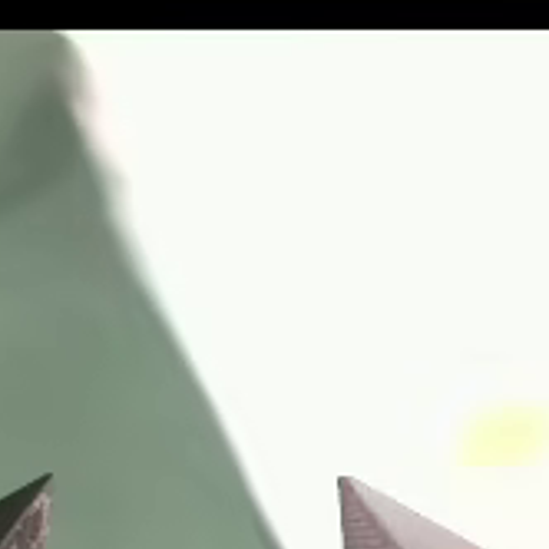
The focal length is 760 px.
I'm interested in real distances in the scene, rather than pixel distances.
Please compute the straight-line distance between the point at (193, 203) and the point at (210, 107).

0.032 meters.

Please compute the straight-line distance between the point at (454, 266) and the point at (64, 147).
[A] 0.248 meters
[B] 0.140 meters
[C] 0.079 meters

[B] 0.140 meters

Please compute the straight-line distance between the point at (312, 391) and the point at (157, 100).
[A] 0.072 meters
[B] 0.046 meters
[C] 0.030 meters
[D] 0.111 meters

[D] 0.111 meters

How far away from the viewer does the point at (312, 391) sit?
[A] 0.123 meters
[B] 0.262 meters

[B] 0.262 meters

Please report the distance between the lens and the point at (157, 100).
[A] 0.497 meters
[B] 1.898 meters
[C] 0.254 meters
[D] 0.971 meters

[C] 0.254 meters

